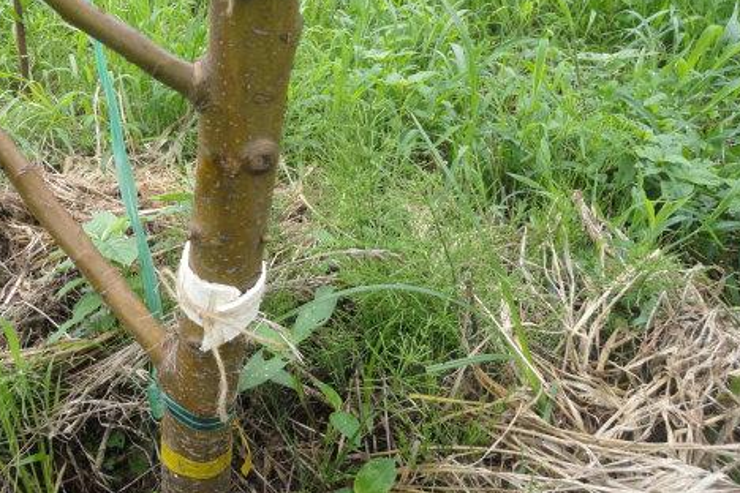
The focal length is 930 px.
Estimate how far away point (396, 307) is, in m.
0.917
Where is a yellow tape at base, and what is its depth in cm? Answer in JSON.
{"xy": [195, 465], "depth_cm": 73.1}
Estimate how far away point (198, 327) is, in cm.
65.7
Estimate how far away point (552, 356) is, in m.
0.939
